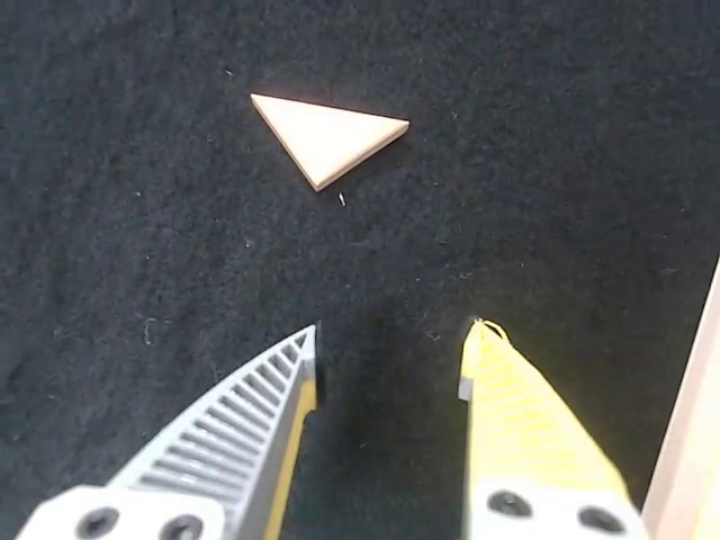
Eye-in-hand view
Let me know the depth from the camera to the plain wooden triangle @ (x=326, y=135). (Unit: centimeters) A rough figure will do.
15 cm.

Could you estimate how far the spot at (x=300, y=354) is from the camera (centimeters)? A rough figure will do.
12 cm.

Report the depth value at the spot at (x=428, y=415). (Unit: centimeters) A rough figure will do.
15 cm.

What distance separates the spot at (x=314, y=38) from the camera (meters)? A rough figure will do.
0.17 m.

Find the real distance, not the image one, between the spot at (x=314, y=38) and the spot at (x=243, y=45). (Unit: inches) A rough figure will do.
1 in.

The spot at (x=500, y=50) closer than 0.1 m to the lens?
No.

